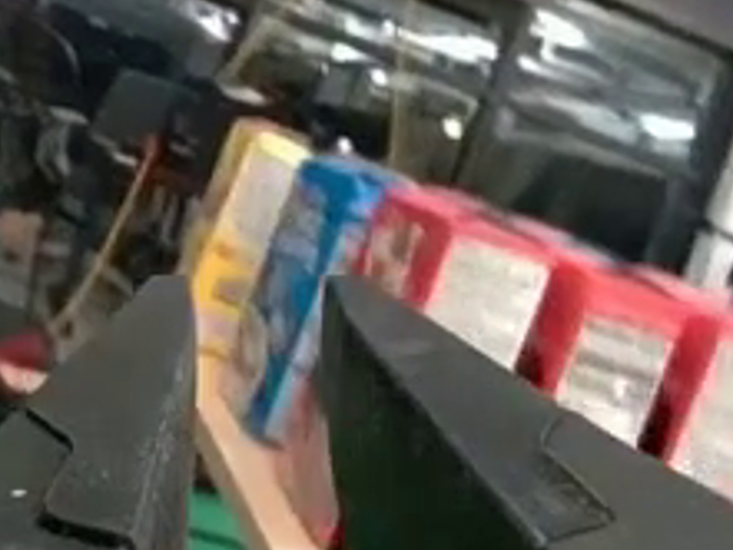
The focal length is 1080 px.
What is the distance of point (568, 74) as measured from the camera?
5140 mm

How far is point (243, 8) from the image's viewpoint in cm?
453.0

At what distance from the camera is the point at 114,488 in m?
0.066

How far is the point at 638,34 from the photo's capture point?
522.0 cm

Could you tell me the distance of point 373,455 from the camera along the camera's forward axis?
9.2 centimetres

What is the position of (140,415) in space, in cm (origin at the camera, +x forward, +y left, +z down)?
(7.5, 1.6, 1.0)

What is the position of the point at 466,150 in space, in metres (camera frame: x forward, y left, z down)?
(5.034, -0.433, -0.572)

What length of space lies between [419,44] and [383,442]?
4889 mm

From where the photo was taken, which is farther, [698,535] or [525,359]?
[525,359]

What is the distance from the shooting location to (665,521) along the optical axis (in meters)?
0.067

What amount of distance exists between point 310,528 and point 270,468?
62mm

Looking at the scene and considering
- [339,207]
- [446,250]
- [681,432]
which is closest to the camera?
[446,250]

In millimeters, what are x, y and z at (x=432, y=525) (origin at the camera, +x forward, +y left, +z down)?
(79, -4, 17)

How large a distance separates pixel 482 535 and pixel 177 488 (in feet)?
0.084

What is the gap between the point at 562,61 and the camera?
5114 mm

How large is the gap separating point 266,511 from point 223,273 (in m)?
0.216

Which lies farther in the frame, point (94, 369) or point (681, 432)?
point (681, 432)

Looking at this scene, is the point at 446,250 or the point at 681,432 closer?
the point at 446,250

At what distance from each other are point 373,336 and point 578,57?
5.237 metres

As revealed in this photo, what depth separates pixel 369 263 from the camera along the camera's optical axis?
42.0 centimetres

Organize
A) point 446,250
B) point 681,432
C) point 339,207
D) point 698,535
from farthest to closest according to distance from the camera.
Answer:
1. point 339,207
2. point 681,432
3. point 446,250
4. point 698,535

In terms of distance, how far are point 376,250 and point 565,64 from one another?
488.6 centimetres

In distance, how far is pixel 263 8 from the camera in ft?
14.984
